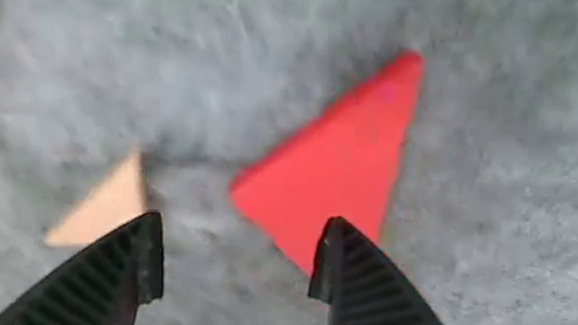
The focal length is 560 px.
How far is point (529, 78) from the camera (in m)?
0.165
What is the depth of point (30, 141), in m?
0.182
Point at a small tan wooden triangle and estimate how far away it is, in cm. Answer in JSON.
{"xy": [115, 201], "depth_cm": 18.0}
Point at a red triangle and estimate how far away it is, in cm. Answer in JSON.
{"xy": [335, 168], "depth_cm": 17.4}
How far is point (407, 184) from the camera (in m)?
0.183
